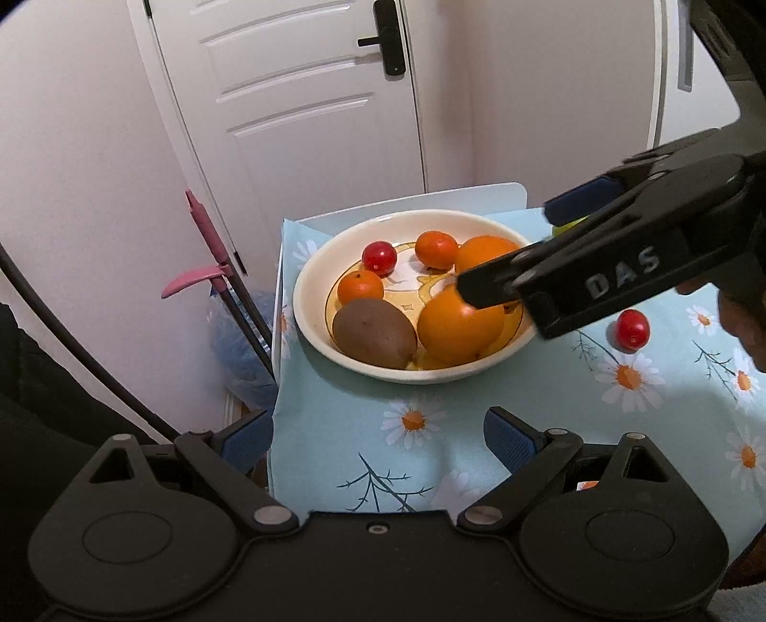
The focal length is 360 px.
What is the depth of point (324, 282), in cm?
30.7
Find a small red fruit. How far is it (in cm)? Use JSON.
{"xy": [378, 258], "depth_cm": 30.5}
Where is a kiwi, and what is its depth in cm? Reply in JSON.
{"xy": [371, 331], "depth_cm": 22.8}
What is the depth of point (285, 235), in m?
0.32
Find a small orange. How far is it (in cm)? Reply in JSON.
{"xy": [360, 283], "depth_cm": 27.2}
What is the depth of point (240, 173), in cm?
108.3
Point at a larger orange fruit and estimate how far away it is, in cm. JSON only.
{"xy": [453, 331], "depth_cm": 21.0}
